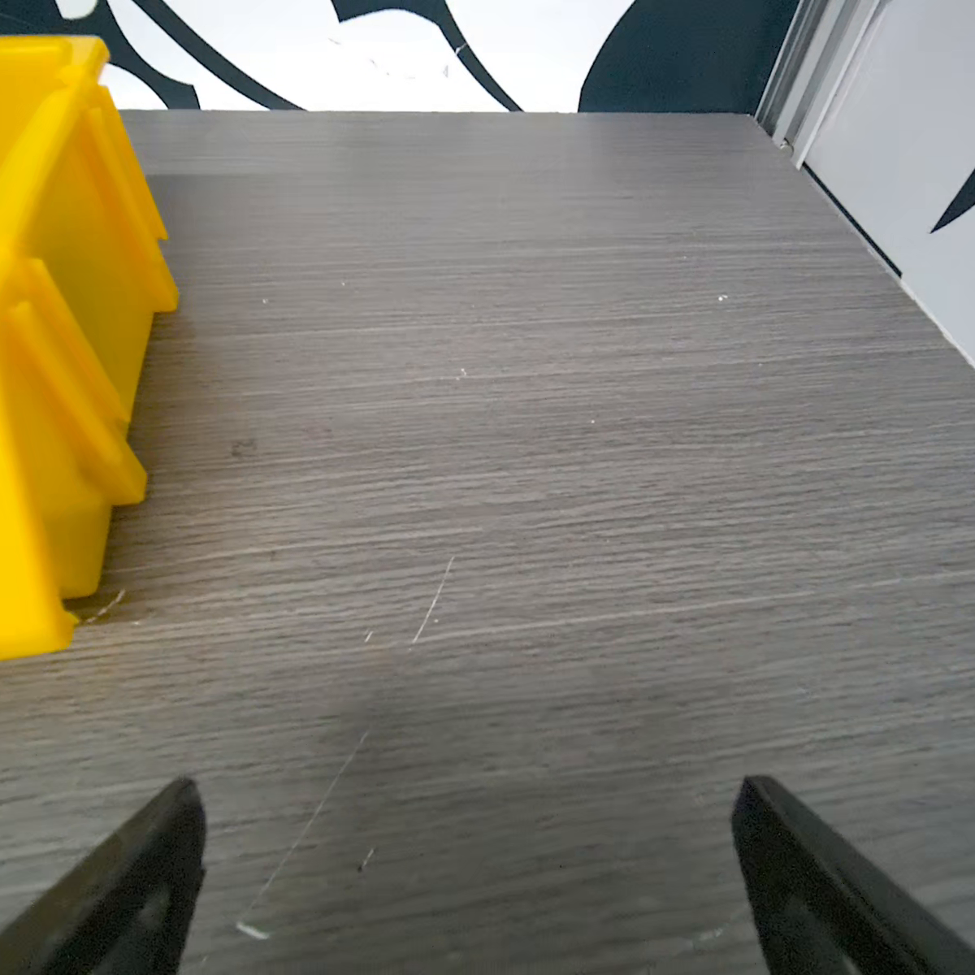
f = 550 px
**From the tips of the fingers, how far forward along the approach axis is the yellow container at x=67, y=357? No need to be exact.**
Approximately 7cm

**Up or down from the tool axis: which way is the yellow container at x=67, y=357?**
Up

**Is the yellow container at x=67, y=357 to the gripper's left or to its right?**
Left

